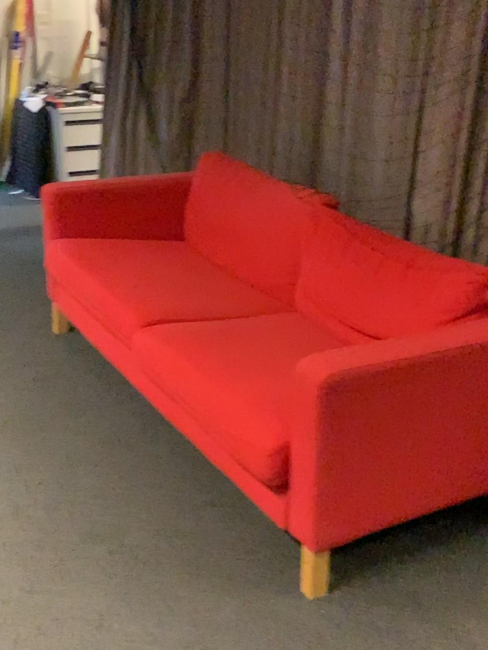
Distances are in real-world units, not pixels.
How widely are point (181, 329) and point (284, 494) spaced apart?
0.77 metres

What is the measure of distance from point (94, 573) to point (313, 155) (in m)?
2.18

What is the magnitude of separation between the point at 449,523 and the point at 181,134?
279 centimetres

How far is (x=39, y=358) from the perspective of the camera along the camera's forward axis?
11.7ft

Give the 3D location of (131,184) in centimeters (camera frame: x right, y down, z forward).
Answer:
(-47, -59, 374)

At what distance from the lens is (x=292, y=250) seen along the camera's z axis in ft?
10.3

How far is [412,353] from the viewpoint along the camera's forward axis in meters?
2.06

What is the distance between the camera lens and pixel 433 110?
9.82ft

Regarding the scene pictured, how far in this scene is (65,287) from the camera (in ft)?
11.6

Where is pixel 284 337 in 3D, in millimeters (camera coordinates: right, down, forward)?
(126, 39, 2755)

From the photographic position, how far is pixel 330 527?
2.13 meters

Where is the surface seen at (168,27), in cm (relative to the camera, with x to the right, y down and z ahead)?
(-39, -153, 456)

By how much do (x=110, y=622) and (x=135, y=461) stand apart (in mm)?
758

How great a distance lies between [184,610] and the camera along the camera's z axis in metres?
2.17

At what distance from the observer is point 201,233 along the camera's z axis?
144 inches

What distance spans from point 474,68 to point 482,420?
3.93 feet

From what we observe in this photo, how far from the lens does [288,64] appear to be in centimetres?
387

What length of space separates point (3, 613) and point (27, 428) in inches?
37.4
